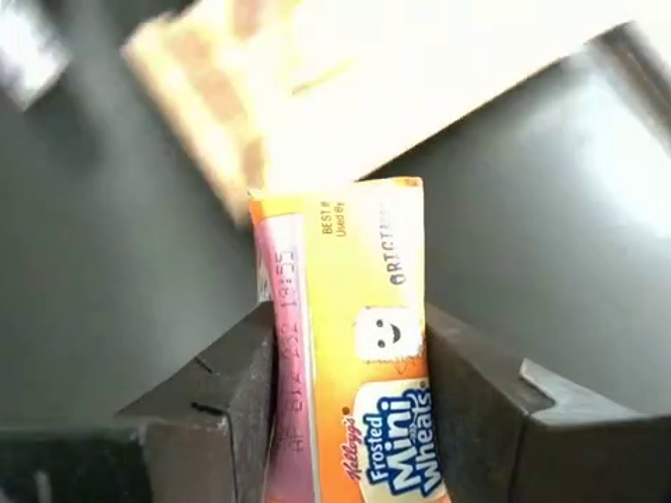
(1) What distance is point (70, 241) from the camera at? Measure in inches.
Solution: Around 13.4 in
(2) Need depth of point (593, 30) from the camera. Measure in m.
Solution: Around 0.413 m
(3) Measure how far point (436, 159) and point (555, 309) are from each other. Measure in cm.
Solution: Around 15.8 cm
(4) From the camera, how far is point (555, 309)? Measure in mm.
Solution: Around 377 mm
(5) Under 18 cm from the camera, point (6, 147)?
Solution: No
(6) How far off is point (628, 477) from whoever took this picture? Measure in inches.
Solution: Around 1.7 in
